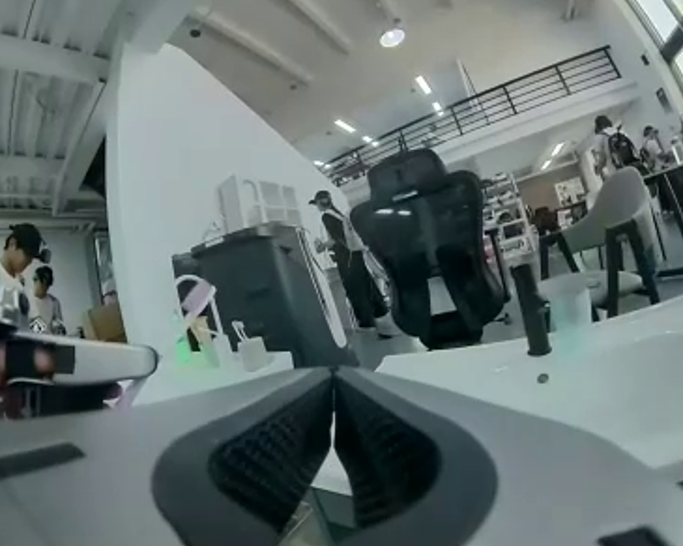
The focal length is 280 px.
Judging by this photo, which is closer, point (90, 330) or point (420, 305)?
point (420, 305)

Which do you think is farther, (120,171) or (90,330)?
(90,330)

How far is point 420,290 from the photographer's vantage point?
46.81 inches

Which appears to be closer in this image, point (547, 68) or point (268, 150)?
point (268, 150)

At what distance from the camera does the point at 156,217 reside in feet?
4.208

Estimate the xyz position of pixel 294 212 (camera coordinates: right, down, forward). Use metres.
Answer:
(-0.562, -0.721, 3.278)

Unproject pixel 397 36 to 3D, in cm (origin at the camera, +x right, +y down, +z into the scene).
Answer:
(108.7, -445.7, 417.5)

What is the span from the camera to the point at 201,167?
2405 mm

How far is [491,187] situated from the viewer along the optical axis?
514.4 centimetres

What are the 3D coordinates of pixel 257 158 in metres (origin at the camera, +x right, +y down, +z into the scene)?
(-1.032, -1.379, 3.149)

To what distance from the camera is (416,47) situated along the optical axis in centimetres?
487.9

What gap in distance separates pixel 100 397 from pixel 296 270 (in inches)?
50.67

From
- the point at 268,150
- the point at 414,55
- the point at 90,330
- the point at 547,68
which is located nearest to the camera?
the point at 90,330

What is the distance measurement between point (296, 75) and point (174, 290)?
6344 millimetres

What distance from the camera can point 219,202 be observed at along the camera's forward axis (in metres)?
2.694

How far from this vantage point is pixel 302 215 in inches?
135.65

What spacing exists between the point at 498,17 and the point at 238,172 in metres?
6.174

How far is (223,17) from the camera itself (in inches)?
154.37

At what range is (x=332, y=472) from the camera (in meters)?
0.332

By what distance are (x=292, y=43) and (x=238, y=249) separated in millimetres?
6063

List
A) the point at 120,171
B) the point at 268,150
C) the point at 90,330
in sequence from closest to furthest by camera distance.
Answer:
the point at 120,171, the point at 90,330, the point at 268,150

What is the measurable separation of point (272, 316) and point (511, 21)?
23.214 ft

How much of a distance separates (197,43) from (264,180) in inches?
164.42
